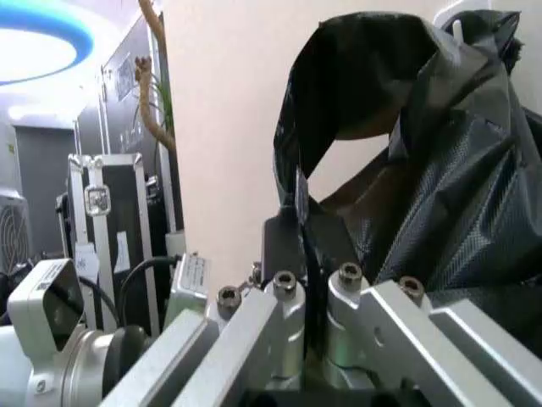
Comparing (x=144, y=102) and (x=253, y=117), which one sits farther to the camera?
(x=144, y=102)

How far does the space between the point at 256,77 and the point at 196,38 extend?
20.8 cm

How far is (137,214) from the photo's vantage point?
1041 mm

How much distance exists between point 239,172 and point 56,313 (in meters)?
0.37

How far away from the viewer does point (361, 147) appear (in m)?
0.37

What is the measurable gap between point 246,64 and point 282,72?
9.1 centimetres

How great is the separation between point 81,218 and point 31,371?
84.8 centimetres

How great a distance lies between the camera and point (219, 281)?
1.985ft

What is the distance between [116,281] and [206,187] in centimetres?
57.7

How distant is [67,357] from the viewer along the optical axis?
0.21 m

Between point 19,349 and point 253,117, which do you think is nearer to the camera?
point 19,349

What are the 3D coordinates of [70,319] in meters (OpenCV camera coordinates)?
(-0.157, 0.067, 0.216)

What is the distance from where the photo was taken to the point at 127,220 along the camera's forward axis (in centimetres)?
101.5

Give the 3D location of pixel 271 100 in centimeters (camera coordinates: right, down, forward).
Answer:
(0.5, -13.7, 47.4)

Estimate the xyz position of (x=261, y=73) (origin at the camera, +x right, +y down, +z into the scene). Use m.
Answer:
(-0.013, -0.176, 0.486)

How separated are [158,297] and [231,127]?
739 mm

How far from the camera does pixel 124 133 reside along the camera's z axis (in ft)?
5.46

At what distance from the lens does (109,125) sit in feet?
6.06

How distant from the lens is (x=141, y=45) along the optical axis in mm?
1475

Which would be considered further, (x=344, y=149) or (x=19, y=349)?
(x=344, y=149)

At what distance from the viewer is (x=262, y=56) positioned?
0.48 metres

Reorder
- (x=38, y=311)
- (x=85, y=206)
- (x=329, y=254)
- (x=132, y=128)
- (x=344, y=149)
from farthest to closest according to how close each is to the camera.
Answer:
(x=132, y=128) > (x=85, y=206) > (x=344, y=149) > (x=38, y=311) > (x=329, y=254)

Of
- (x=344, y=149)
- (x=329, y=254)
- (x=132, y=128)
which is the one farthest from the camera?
(x=132, y=128)
